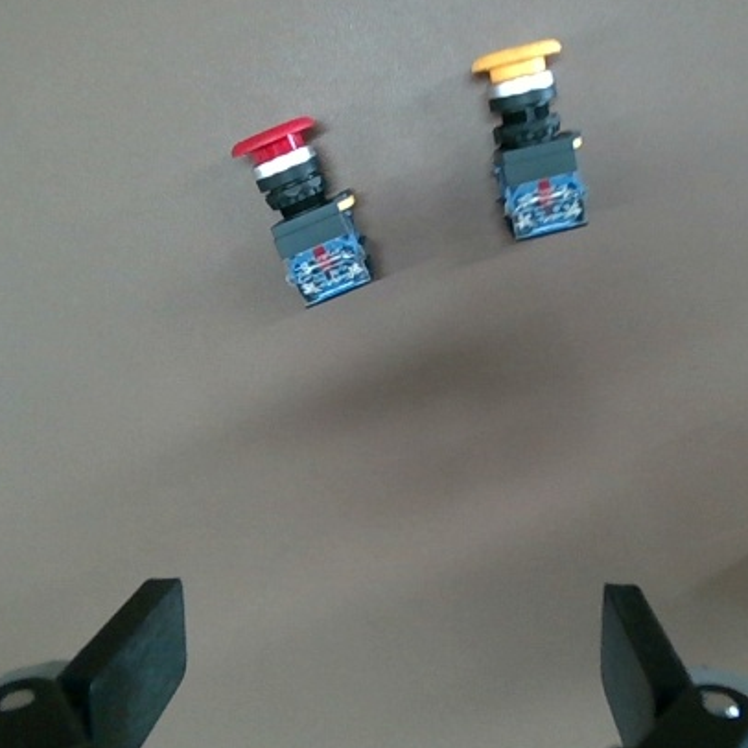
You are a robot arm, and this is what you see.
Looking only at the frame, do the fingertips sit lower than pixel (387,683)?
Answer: no
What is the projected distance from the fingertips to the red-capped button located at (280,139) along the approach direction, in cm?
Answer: about 15.4 centimetres
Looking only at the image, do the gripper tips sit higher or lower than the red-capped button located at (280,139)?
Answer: lower
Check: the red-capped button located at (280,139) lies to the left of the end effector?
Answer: yes
